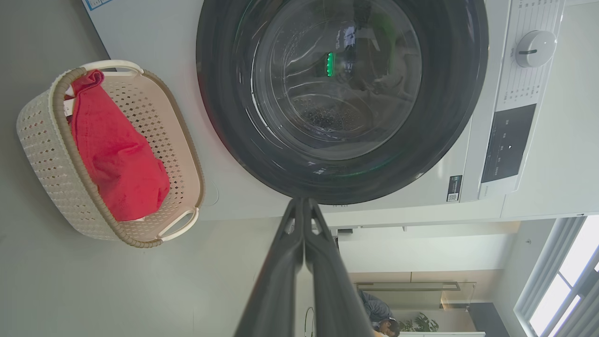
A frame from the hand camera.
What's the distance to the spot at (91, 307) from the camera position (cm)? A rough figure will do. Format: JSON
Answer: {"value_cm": 41}
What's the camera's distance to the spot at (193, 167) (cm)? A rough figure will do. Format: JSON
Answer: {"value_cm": 51}
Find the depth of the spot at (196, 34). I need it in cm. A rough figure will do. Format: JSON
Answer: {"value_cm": 43}
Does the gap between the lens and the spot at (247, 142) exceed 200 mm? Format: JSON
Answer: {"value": true}
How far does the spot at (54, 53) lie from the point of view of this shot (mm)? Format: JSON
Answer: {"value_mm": 373}
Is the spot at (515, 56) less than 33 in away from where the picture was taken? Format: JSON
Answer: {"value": true}
